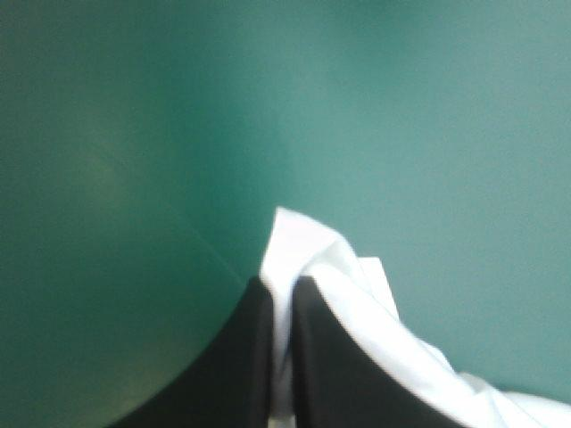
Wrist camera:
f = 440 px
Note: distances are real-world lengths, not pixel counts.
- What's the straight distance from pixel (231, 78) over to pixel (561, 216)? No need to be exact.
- 17 centimetres
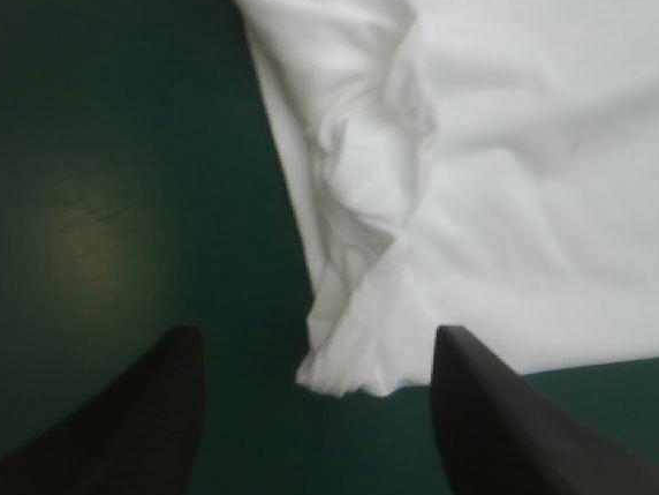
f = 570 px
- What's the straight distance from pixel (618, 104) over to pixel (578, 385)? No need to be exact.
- 12 centimetres
